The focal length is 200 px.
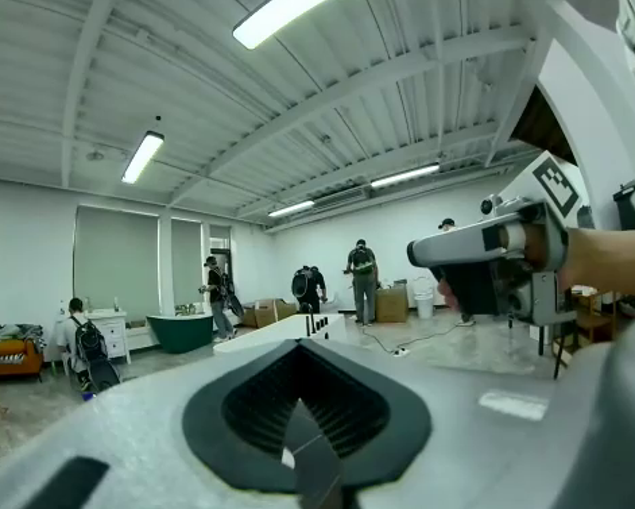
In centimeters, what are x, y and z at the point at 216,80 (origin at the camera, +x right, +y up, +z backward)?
(-87.6, 157.9, -133.5)

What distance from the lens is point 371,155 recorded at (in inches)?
127.73

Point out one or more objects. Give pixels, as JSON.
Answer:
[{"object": "ribbed ceiling", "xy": [58, 35]}]

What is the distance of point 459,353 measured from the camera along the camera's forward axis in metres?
2.123

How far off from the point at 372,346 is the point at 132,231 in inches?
182.57

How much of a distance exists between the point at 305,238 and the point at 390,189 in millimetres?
2542

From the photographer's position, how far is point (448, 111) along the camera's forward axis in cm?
215.3

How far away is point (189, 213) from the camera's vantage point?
4.019 metres

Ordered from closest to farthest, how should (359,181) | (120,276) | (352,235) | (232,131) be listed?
1. (232,131)
2. (120,276)
3. (359,181)
4. (352,235)

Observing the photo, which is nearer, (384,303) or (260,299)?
(384,303)

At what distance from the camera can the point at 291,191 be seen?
4.061 meters

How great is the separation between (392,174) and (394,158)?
31.4 cm

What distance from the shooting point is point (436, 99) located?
1.948m

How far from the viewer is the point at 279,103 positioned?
72.01 inches

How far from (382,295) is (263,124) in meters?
3.645

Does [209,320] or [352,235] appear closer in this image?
[209,320]

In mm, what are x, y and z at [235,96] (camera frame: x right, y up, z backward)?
(-775, 1559, -1574)

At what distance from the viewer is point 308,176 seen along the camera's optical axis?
12.133ft
